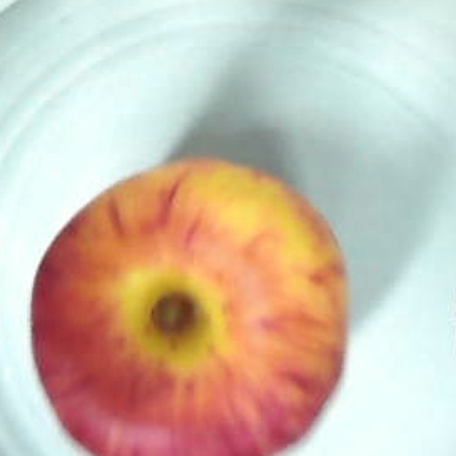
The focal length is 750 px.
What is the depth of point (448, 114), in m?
0.20
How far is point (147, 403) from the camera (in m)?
0.15
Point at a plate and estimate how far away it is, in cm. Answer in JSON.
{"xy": [314, 50], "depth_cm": 20.2}
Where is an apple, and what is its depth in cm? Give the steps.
Position in the image: (187, 308)
Opposite edges: (32, 319), (344, 319)
Size in the image = 344 − 32 = 312 px
Actual size ≈ 6.3 cm
Distance = focal length × actual size ÷ size in the image = 750 × 6.3 ÷ 312 = 15.1 cm
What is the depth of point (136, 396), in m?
0.15
